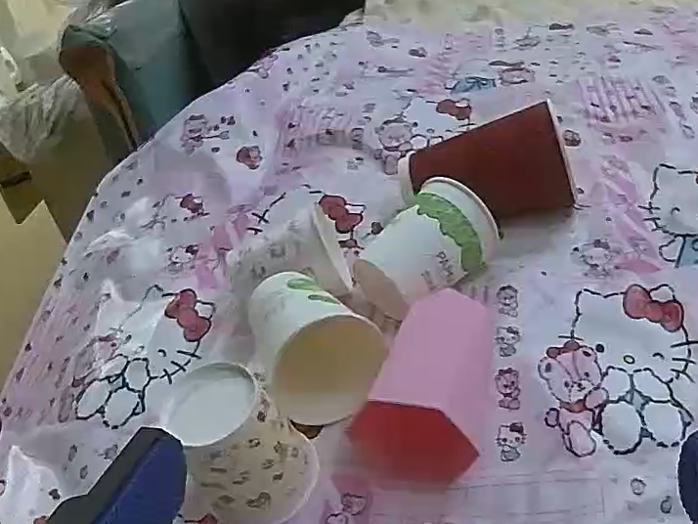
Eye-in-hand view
If this photo were flipped upside down, would the patterned paper cup located at (442, 240) appear above the pink cup located at (425, 415)? Answer: No
Turn the photo upside down with a half-turn. Is the patterned paper cup located at (442, 240) then to the left or right of the pale yellow cartoon-print paper cup located at (251, 464)? Answer: Left
Measuring horizontal pixel position from the image's left edge, is the pale yellow cartoon-print paper cup located at (251, 464) farther from that edge than the pink cup located at (425, 415)? Answer: No
